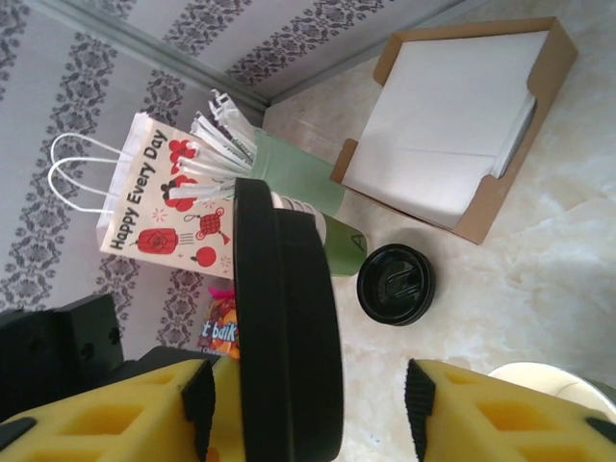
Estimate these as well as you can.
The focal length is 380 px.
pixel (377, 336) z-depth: 46.1 cm.
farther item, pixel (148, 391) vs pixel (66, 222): Pixel (66, 222).
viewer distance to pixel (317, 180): 53.9 cm.
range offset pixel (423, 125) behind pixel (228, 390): 32.2 cm.
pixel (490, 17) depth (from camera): 44.5 cm.
